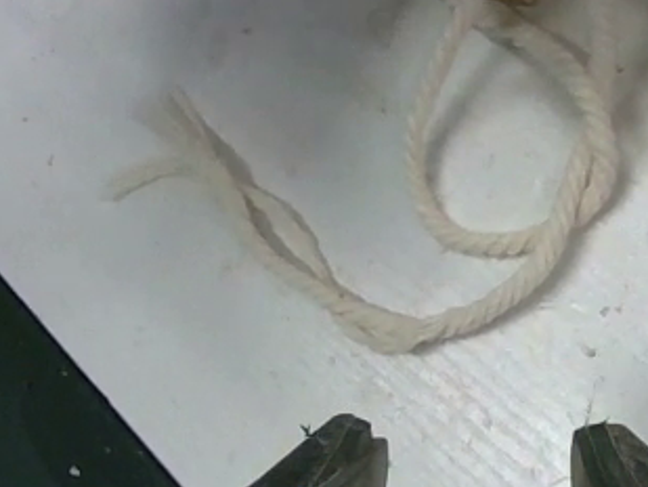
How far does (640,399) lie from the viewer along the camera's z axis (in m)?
0.215

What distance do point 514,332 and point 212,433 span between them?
0.327 ft

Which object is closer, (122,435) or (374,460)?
(374,460)

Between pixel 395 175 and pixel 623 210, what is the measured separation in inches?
2.67

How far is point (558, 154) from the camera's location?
239 millimetres

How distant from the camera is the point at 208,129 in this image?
0.302m

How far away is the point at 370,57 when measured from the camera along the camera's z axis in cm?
27.5

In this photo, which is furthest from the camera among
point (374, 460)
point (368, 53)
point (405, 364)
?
point (368, 53)

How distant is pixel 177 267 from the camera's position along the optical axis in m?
0.299

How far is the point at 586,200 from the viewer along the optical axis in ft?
0.762

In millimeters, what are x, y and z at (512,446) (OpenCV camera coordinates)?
(49, 53, 230)

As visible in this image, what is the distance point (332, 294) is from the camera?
0.265m

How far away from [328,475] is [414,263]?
0.147 meters

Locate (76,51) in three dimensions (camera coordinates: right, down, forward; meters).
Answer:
(-0.082, -0.065, 0.339)

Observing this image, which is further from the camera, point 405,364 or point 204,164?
point 204,164

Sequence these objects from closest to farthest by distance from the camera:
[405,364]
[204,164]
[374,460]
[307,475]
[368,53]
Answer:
[307,475]
[374,460]
[405,364]
[368,53]
[204,164]

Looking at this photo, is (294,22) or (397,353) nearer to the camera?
(397,353)

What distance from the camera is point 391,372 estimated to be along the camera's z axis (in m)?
0.253

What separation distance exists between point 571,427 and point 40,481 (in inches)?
7.06

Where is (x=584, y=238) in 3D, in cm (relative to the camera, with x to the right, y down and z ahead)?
(6.7, -0.2, 23.0)

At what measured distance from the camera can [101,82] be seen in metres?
0.330

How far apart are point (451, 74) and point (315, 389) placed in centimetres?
9.8

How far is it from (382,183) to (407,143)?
0.53 inches
